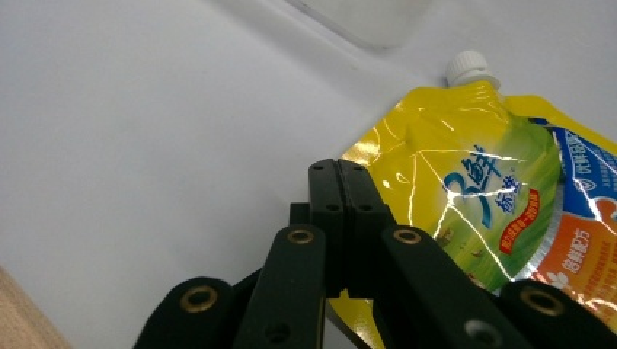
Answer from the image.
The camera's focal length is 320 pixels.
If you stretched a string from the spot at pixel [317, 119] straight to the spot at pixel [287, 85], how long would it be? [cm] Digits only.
2.4
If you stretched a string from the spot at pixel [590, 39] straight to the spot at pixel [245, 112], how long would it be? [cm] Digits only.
24.7
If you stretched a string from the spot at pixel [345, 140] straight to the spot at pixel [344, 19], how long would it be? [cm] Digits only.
8.1
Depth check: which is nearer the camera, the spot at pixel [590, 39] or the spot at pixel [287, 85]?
spot at pixel [287, 85]
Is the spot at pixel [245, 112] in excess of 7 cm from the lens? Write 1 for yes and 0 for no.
1
